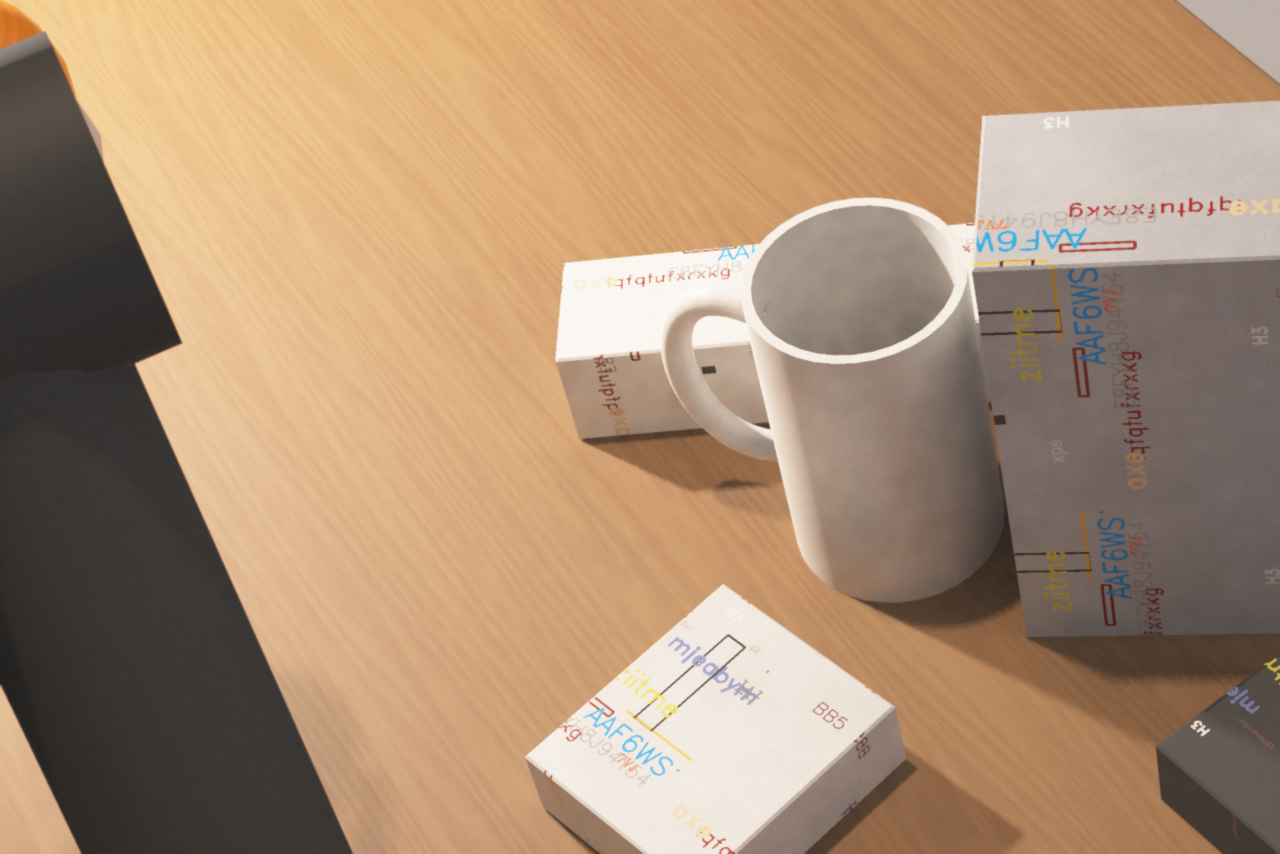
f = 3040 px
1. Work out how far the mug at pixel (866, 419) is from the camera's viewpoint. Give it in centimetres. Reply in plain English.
About 87.5 cm from the camera.
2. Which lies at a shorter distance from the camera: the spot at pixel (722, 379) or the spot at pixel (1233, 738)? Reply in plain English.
Closer: the spot at pixel (1233, 738)
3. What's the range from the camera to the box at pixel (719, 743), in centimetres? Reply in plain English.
88.2 cm, roughly.
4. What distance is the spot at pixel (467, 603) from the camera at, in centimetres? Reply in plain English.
The spot at pixel (467, 603) sits about 97.0 cm away.
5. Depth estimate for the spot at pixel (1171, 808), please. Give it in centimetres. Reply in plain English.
Depth: 87.1 cm.
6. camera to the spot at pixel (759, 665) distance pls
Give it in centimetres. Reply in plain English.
Roughly 89.8 cm from the viewpoint.
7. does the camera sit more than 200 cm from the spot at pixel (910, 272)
no
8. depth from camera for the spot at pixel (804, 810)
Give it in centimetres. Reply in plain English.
Its depth is about 87.2 cm.
